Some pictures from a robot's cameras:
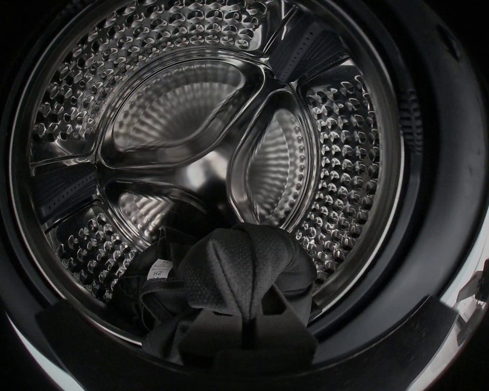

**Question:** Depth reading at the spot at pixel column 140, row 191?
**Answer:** 22.3 cm.

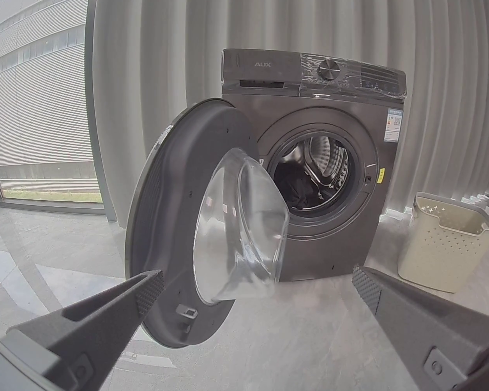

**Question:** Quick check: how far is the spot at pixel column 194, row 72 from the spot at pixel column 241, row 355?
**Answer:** 109.8 cm.

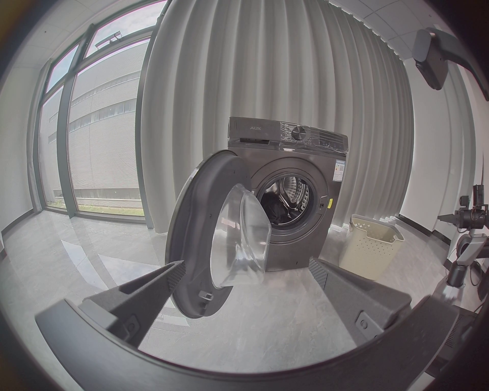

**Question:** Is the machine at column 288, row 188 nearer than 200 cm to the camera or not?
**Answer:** Yes.

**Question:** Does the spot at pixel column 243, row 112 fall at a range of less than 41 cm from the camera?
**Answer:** No.

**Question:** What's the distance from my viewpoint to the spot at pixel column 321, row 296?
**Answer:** 55.9 cm.

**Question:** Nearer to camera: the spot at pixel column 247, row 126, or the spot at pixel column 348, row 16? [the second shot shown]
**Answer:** The spot at pixel column 247, row 126.

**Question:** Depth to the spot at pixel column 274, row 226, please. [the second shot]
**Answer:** 43.1 cm.

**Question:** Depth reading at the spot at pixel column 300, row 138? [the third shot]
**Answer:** 50.3 cm.

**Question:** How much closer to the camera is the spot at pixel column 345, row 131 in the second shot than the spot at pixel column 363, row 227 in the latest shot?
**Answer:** 21.1 cm.

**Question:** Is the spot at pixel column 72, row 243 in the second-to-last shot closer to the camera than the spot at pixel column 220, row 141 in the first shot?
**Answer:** No.

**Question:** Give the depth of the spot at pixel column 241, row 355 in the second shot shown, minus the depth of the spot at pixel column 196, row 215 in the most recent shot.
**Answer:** 36.4 cm.

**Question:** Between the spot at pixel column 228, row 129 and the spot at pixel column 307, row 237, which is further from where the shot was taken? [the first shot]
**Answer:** The spot at pixel column 307, row 237.

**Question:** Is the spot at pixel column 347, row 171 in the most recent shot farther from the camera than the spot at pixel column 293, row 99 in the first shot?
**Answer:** Yes.

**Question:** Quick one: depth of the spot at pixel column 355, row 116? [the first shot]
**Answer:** 16.1 cm.

